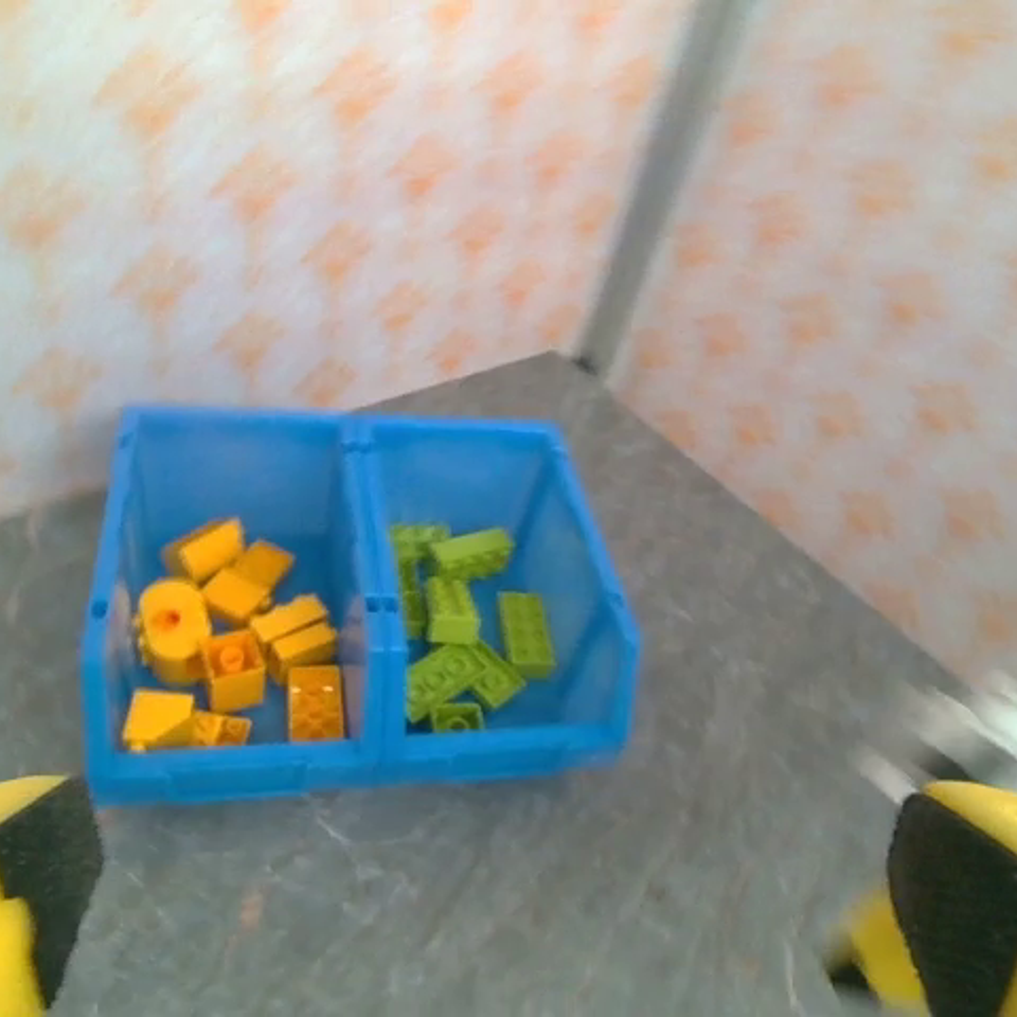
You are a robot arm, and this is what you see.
- Poking the blue bin @ (318, 486) so it moves away from the image's vertical centre line: right or left side?
- Right.
- Is the right half of the image free of the part of the blue bin @ (318, 486)?
- Yes.
